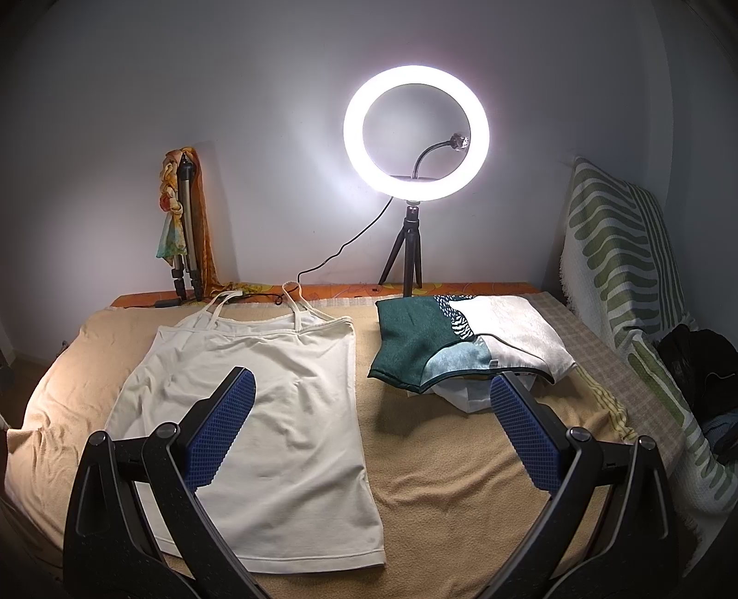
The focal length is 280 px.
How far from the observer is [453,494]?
0.25 metres

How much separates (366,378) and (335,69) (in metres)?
0.55

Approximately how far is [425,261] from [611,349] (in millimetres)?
498

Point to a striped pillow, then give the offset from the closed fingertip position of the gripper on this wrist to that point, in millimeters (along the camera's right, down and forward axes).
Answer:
(618, 277), offset (582, -78, 368)

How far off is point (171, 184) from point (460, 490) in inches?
25.47

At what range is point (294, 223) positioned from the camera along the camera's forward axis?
0.57m

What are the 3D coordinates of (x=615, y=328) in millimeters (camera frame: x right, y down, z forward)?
(562, 79, 487)

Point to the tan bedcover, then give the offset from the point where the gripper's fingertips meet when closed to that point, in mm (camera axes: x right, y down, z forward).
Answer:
[461, 470], offset (101, 168, 148)

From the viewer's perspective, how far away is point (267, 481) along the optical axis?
24.6 cm

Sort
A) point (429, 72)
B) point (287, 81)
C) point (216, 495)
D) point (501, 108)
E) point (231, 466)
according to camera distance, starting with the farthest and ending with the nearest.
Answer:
1. point (501, 108)
2. point (287, 81)
3. point (429, 72)
4. point (231, 466)
5. point (216, 495)

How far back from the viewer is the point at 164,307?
0.51 m

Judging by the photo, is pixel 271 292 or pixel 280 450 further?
pixel 271 292

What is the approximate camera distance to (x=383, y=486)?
0.26 metres

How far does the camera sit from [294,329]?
1.551 feet

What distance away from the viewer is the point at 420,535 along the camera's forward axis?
0.21 metres

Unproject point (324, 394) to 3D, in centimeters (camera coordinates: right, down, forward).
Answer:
(-6.5, 13.2, 36.0)

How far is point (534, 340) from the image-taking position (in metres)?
0.41

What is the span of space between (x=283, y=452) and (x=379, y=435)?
11.7cm

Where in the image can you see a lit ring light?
(415,134)

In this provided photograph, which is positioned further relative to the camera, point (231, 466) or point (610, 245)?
point (610, 245)
